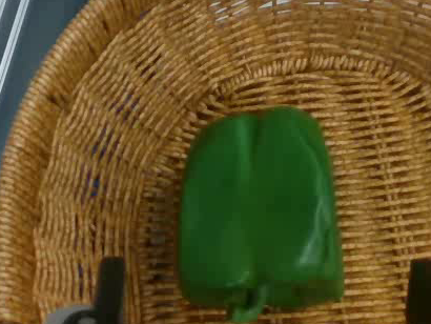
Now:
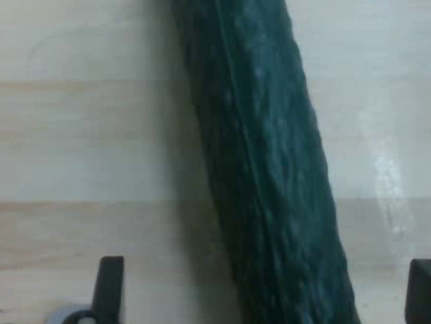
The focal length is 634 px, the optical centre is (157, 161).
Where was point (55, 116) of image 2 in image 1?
out of view
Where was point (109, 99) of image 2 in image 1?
out of view
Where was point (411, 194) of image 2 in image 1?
out of view
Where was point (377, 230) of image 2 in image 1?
out of view
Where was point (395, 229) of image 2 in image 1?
out of view
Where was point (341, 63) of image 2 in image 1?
out of view
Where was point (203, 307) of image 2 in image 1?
out of view
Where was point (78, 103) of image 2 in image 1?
out of view
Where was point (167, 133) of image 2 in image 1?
out of view
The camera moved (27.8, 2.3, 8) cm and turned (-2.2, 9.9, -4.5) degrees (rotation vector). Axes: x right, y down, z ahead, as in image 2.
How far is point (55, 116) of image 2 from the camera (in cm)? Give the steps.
Match in image 1: out of view, so can't triangulate
Depth by eye ≈ 23.8 cm
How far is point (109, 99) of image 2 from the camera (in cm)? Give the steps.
Match in image 1: out of view, so can't triangulate
Depth by eye ≈ 24.1 cm
